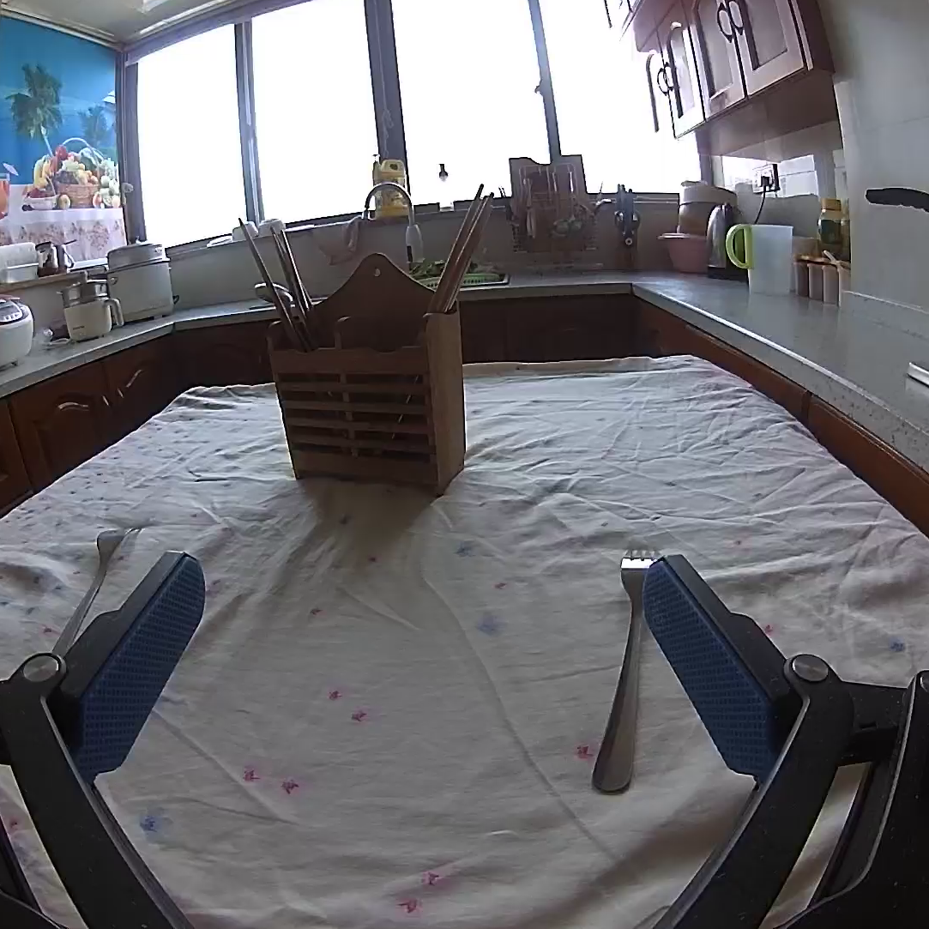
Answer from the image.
What's the wooden utensil holder near (368, 407)'s width?
Around 159 millimeters across.

I'm trying to tell which is farther from the camera, the fork near (612, 775) or the cloth near (373, 733).
the cloth

Give an estimate of the distance between the fork near (612, 775) and the wooden utensil holder near (368, 407).
That's roughly 313 millimeters.

i need the depth for the wooden utensil holder near (368, 407)
411 millimeters from the camera.

